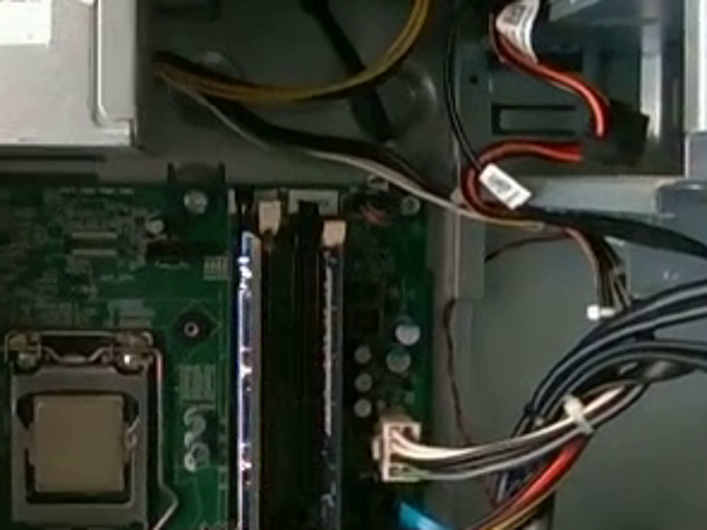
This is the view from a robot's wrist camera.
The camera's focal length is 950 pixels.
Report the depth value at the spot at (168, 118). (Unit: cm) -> approx. 32.2 centimetres
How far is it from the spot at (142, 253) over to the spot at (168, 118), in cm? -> approx. 4.8 centimetres
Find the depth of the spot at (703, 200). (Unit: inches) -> approx. 8.0 inches
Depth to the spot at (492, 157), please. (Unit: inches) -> approx. 11.5 inches
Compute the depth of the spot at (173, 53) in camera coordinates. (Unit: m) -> approx. 0.298 metres
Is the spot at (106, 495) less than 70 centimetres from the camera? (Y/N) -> Y
